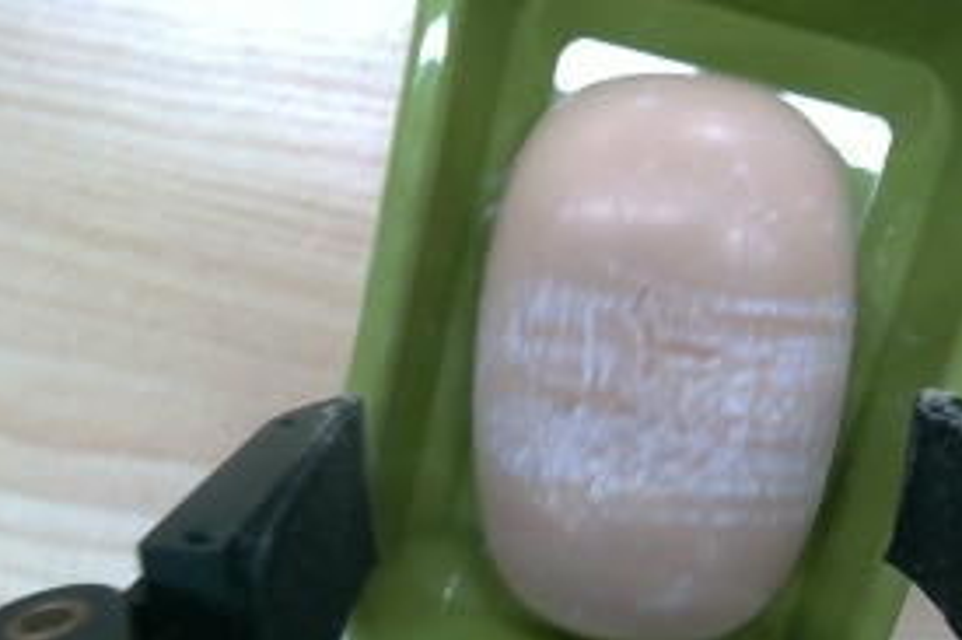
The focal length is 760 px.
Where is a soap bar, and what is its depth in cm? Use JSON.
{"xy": [662, 323], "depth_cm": 9.2}
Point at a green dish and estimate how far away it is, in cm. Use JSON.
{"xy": [946, 78], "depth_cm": 11.8}
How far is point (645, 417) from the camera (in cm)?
10.0
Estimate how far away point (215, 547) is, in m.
0.062
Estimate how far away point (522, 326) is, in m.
0.097
